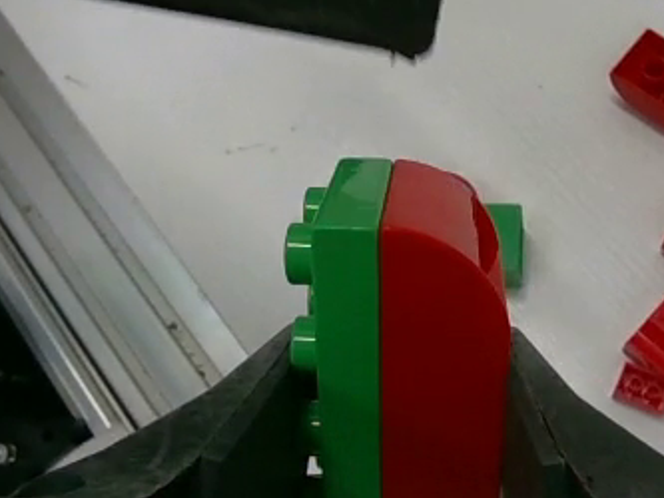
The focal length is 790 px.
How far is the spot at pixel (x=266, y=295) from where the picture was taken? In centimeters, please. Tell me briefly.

Depth: 40.0 centimetres.

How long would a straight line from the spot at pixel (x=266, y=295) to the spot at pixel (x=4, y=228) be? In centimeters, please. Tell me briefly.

Just about 16.2 centimetres.

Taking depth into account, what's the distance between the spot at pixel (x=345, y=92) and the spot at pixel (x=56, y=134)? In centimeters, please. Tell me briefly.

approx 17.1 centimetres

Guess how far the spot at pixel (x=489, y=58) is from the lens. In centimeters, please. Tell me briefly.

Somewhere near 40.7 centimetres.

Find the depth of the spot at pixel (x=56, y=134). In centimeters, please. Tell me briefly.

Approximately 46.8 centimetres.

